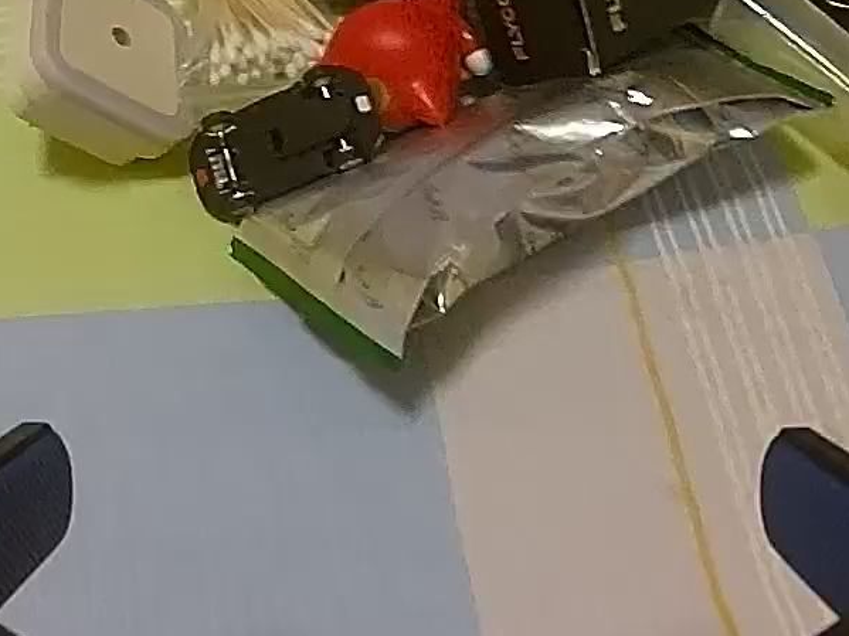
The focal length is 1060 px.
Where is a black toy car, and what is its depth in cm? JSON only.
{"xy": [285, 138], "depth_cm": 32.9}
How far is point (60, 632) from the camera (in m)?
0.259
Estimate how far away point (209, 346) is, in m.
0.314
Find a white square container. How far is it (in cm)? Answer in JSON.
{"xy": [101, 46], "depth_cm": 32.4}
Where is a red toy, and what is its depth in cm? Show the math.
Position in the image: (404, 53)
Endpoints: (366, 1), (459, 97)
Size in pixels = √((459 − 366)² + (97 − 1)²) = 134 px
Physical size ≈ 4.5 cm
Depth = focal length × physical size / size in pixels = 1060 × 4.5 / 134 = 35.6 cm
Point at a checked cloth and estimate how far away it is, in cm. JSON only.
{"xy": [193, 456], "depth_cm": 29.4}
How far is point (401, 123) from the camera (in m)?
0.341
